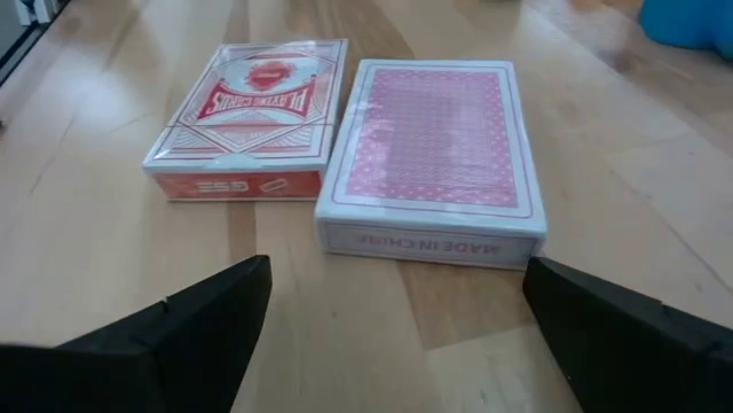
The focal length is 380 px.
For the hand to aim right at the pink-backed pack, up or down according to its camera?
up
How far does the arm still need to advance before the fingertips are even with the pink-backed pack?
0.9 inches
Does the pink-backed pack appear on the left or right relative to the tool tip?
right
